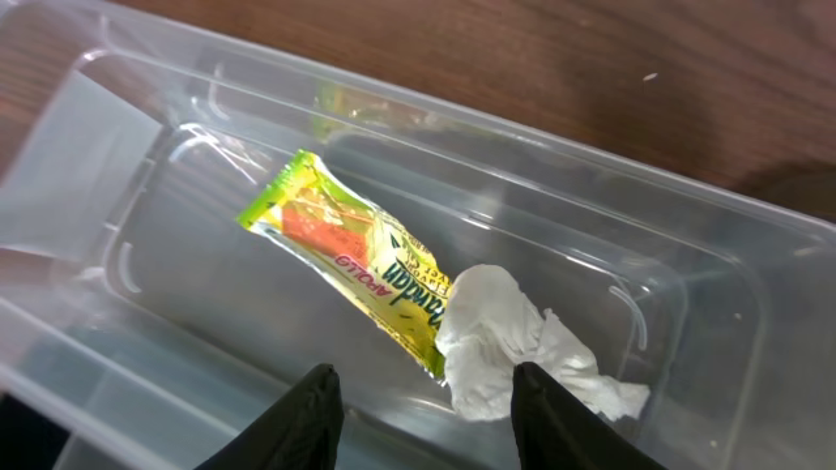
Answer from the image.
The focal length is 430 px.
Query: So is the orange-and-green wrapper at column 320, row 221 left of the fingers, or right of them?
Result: Confirmed: left.
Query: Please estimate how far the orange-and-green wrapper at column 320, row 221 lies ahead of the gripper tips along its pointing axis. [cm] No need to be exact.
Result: Approx. 13 centimeters.
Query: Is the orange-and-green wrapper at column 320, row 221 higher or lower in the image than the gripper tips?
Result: The orange-and-green wrapper at column 320, row 221 is higher in the image.
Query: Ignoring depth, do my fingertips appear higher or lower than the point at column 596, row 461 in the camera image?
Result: The fingertips are higher in the camera image.
